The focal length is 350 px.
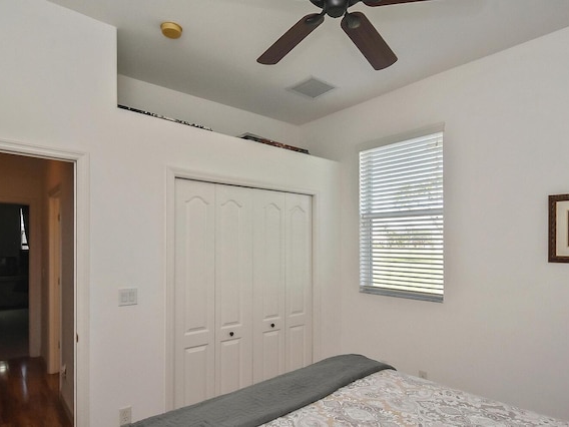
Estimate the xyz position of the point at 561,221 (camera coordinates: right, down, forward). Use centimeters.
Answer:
(174, 5, 215)

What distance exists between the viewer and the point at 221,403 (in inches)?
62.7

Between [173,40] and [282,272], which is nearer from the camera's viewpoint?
[173,40]

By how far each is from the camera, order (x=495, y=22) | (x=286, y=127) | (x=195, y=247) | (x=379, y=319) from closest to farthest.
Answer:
(x=495, y=22), (x=195, y=247), (x=379, y=319), (x=286, y=127)

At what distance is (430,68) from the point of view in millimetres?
2706

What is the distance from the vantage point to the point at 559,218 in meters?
2.16

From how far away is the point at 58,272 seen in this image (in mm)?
3916

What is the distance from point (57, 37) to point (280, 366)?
294 centimetres

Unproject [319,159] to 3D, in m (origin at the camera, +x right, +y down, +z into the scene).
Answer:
(0.34, -0.53, 3.45)

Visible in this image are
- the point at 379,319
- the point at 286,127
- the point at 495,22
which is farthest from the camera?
the point at 286,127

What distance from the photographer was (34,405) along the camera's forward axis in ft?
10.2

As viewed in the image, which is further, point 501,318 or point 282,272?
point 282,272

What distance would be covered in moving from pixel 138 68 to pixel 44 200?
2563 mm

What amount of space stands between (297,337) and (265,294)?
0.60m

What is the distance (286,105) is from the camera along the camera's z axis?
346 cm

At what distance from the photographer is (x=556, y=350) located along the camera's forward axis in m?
2.15

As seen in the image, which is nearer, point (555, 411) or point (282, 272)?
point (555, 411)

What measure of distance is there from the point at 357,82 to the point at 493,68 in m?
1.00

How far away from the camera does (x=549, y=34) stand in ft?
7.30

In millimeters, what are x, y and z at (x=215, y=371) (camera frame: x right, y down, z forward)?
(-531, 1228, 2741)

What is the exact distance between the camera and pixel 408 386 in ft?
5.80

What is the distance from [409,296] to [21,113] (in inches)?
115

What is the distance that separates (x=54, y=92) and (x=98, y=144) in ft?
1.13
